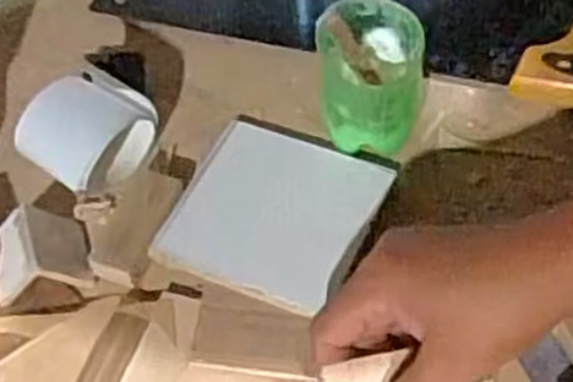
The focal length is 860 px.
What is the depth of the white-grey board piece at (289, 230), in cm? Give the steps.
Opposite edges: (186, 185), (362, 246)
True size ≈ 10.2 cm
Apparent size = √((362 − 186)² + (246 − 185)²) = 186 px
Depth = focal length × true size ÷ apparent size = 860 × 10.2 ÷ 186 = 47.2 cm
